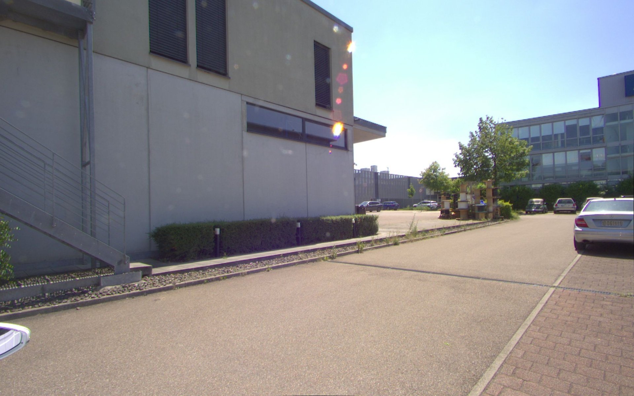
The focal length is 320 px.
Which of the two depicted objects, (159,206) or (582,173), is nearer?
(159,206)

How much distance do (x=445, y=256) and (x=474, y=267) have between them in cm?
181

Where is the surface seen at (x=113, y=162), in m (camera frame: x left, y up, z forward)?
(4.97, 0.96, 7.88)

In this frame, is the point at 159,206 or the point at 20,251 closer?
the point at 20,251

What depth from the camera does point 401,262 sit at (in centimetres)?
816

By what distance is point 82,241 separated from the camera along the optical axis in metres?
5.52

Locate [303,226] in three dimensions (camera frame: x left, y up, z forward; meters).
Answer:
(0.45, -0.73, 10.80)

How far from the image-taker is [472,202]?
994 inches

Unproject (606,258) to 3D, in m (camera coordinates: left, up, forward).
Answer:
(-7.20, -1.30, 8.07)

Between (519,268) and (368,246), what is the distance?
4780 mm

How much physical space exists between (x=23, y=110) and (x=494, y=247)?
42.4ft

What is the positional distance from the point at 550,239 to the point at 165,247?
1328cm

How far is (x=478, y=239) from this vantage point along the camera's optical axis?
1310cm

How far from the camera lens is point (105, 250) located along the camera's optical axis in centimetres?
575

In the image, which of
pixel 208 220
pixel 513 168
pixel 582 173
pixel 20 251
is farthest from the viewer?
pixel 582 173

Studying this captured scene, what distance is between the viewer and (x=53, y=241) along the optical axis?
23.0 ft

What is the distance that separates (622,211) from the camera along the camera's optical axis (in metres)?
8.42

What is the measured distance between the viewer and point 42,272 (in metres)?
6.12

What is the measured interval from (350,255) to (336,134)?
6.85 meters

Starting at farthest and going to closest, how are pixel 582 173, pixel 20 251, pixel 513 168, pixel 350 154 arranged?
1. pixel 582 173
2. pixel 513 168
3. pixel 350 154
4. pixel 20 251

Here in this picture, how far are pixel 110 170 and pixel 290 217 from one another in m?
5.01

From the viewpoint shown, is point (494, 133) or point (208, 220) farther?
point (494, 133)

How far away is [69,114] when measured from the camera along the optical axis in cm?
726
